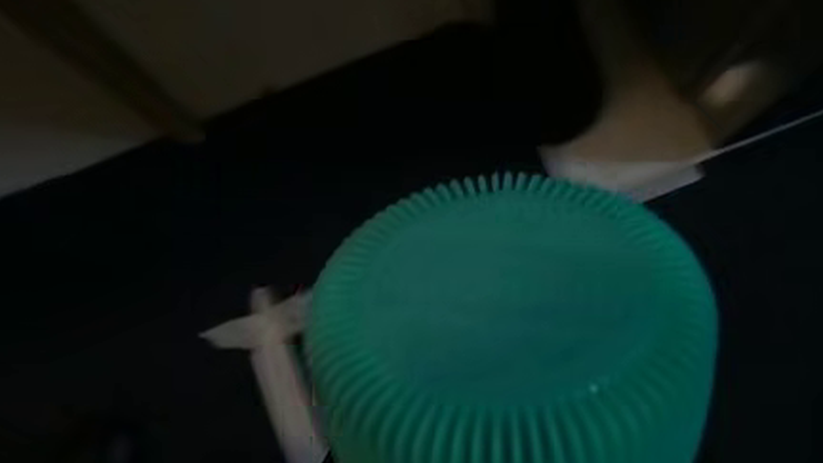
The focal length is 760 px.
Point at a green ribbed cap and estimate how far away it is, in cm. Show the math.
Pixel: (513, 330)
Opposite edges: (313, 376), (711, 376)
Size in pixels = 711 − 313 = 398 px
Physical size ≈ 3.6 cm
Distance from the camera = focal length × physical size ÷ size in pixels = 760 × 3.6 ÷ 398 = 6.9 cm
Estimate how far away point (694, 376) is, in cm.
6.7
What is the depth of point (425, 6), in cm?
65.5
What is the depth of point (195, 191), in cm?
64.0
